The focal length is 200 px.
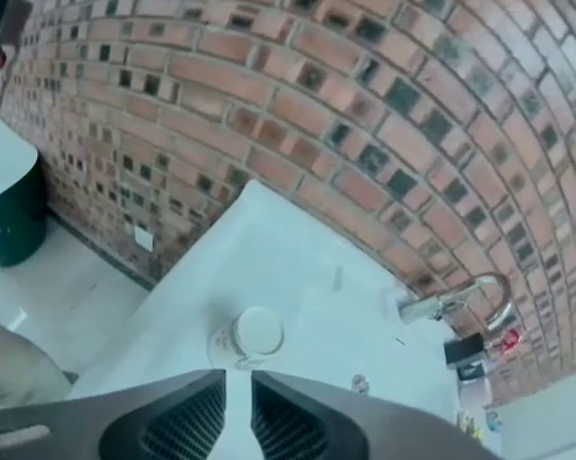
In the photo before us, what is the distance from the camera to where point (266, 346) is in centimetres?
17.4

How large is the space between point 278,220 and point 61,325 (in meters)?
1.136

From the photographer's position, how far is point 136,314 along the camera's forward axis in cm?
16.9

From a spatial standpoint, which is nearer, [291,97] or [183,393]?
[183,393]

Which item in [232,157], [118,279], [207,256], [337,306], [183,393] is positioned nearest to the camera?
[183,393]

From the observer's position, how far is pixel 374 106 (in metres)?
0.331

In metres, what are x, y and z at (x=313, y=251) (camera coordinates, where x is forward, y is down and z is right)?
(0.447, 0.045, 0.057)

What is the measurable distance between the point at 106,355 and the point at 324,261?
42.0cm

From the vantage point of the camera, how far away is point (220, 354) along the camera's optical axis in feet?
0.617

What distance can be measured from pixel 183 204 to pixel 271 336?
1.609 ft

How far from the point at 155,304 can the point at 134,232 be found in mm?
652

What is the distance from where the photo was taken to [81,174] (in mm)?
546

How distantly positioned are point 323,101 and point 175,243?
60.5 cm

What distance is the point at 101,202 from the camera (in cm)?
60.7

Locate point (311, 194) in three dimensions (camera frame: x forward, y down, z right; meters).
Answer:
(0.445, -0.077, 0.050)

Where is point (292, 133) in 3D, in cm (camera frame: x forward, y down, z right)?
(38.8, -18.7, 1.4)

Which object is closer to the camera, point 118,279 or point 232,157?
point 232,157

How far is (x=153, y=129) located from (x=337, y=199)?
1.562ft

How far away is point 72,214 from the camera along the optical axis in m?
0.703

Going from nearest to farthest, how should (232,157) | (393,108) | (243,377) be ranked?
(243,377) < (393,108) < (232,157)

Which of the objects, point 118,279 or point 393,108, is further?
point 118,279

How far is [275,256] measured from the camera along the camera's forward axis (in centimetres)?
38.8

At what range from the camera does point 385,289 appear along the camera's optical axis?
1.580ft
